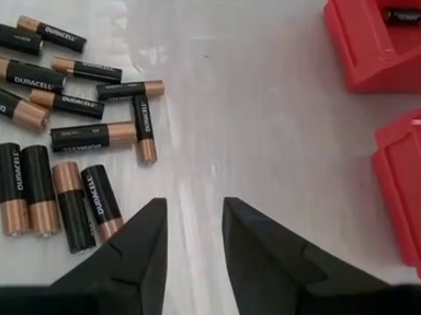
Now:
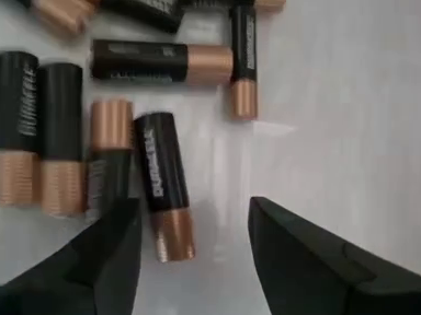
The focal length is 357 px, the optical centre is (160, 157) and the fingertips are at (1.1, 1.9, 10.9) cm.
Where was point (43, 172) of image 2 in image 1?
[32, 209]
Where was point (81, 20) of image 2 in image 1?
[43, 119]
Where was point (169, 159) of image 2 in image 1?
[104, 191]
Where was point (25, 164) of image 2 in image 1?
[20, 207]
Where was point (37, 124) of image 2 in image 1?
[23, 183]
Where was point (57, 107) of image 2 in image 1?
[35, 171]
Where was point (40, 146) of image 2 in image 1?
[28, 194]
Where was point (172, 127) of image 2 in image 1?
[104, 173]
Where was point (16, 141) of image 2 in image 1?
[13, 194]
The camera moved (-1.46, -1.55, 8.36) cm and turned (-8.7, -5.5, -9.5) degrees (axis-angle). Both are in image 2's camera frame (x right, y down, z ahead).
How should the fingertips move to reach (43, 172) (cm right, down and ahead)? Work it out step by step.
In image 1: (32, 209)
Lens distortion: small
With the camera's turn undone = (32, 209) rotated by (8.7, 5.5, 9.5) degrees = (68, 136)
Disparity in y = 136 - 172 = -36 px
Pixels from centre = 136 - 157 = -21 px
Depth = (focal length × move down - pixels from centre × move ahead) / disparity = (357 × (-1.55) - (-21) × 8.36) / (-36) = (-553.35 - (-175.56)) / (-36) = -377.79 / (-36) = 10.5 cm
Right of the camera = (x - centre x) × depth / focal length = (43 - 160) × 10.5 / 357 = -3.4 cm
Down from the camera = (y - centre y) × depth / focal length = (172 - 157) × 10.5 / 357 = 0.4 cm
Offset = (right, down, depth) - fingertips = (-3.4, 0.4, 10.5) - (1.1, 1.9, 10.9) = (-4.5, -1.5, -0.4) cm
Between the fingers? maybe
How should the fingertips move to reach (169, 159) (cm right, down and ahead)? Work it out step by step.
In image 1: (104, 191)
Lens distortion: small
With the camera's turn undone = (104, 191) rotated by (8.7, 5.5, 9.5) degrees = (138, 130)
Disparity in x = 138 - 169 = -31 px
Pixels from centre = 138 - 160 = -22 px
Depth = (focal length × move right - pixels from centre × move ahead) / disparity = (357 × (-1.46) - (-22) × 8.36) / (-31) = (-521.22 - (-183.92)) / (-31) = -337.3 / (-31) = 10.9 cm
Right of the camera = (x - centre x) × depth / focal length = (169 - 160) × 10.9 / 357 = 0.3 cm
Down from the camera = (y - centre y) × depth / focal length = (159 - 157) × 10.9 / 357 = 0.1 cm
Offset = (right, down, depth) - fingertips = (0.3, 0.1, 10.9) - (1.1, 1.9, 10.9) = (-0.8, -1.8, 0.0) cm
Between the fingers? maybe
